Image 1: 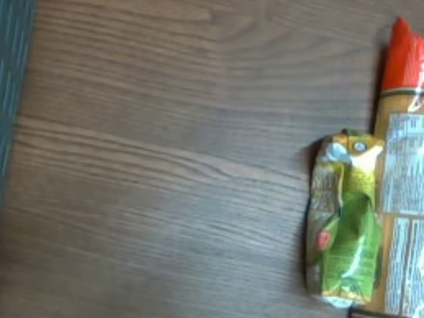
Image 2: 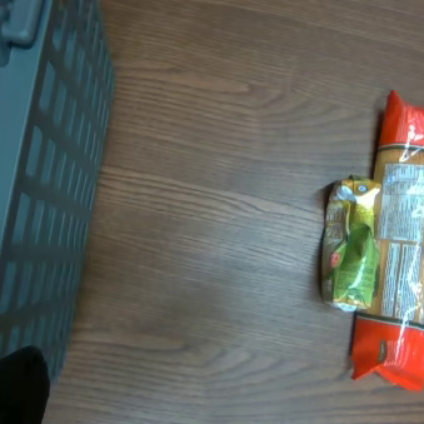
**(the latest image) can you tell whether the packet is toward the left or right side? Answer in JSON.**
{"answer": "right"}

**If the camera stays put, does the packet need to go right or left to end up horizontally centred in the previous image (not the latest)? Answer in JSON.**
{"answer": "left"}

